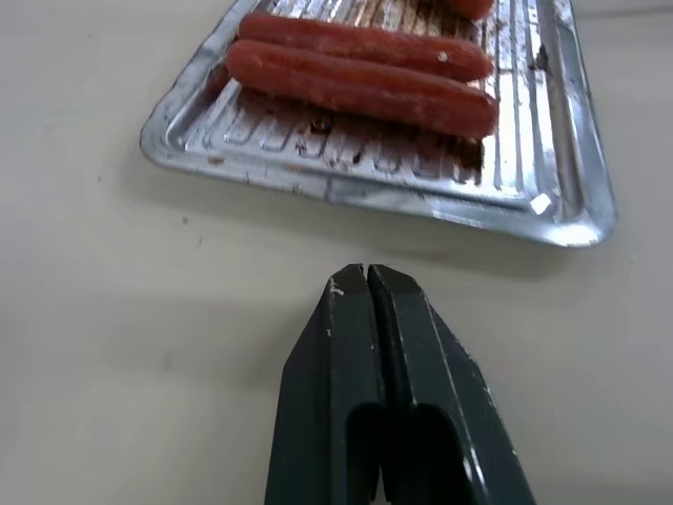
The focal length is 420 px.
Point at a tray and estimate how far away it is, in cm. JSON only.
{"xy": [541, 188], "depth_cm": 13.0}
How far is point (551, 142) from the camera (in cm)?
14.2
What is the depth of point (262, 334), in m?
0.108
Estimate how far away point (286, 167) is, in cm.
13.3
